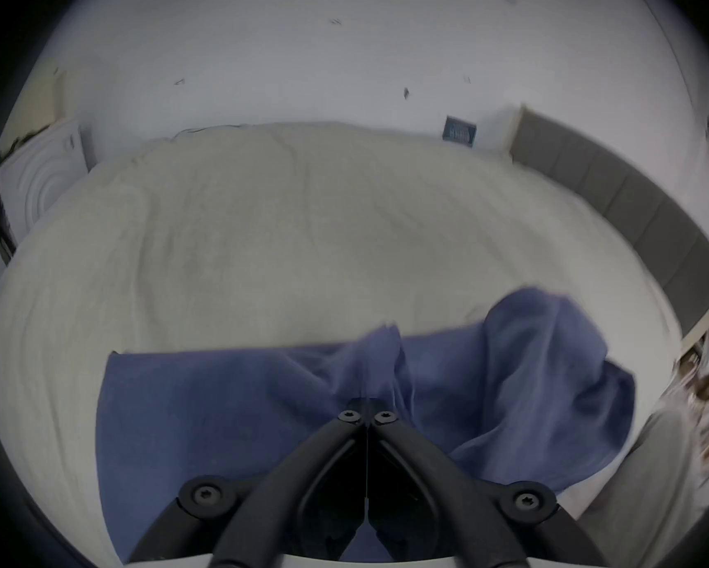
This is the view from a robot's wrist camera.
Operator: Do you think the surface at (408, 370) or the surface at (268, 156) is closer to the camera?
Robot: the surface at (408, 370)
Operator: What's the camera depth reading for the surface at (174, 369)? Measure in cm.
Robot: 11.9 cm
Operator: How far from the camera would you say the surface at (496, 282) is? Measure in cm.
Robot: 23.5 cm
